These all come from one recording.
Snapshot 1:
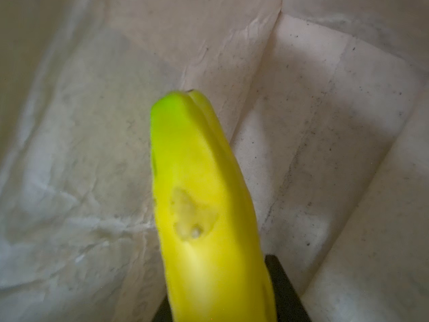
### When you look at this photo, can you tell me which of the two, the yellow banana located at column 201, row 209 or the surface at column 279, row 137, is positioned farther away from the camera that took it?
surface at column 279, row 137

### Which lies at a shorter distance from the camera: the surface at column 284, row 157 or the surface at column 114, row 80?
surface at column 114, row 80

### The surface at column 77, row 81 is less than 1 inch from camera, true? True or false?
false

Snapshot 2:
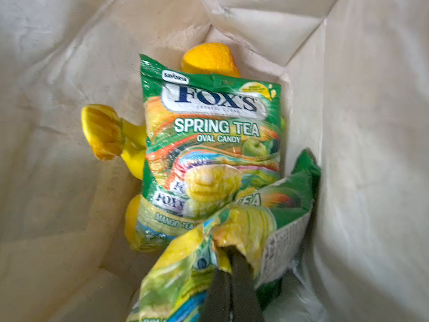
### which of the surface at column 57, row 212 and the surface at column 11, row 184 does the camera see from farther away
surface at column 57, row 212

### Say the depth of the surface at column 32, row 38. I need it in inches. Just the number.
5.3

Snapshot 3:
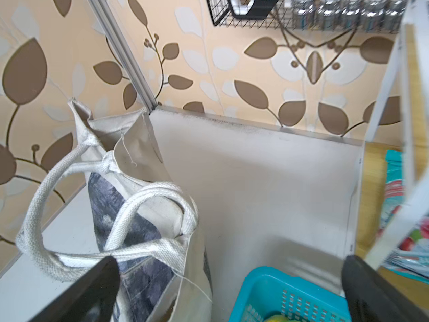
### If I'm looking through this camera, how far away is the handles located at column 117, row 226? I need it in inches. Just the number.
9.8

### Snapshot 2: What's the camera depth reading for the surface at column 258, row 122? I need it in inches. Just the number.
6.9

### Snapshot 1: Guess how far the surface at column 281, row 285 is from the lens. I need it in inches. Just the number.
3.1

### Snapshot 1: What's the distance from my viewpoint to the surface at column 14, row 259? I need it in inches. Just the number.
2.9

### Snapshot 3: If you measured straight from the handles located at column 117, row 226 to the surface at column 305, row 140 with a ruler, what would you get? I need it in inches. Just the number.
19.3

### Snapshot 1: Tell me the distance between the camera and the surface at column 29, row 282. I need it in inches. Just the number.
3.1

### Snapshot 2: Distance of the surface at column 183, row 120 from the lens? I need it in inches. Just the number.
6.4

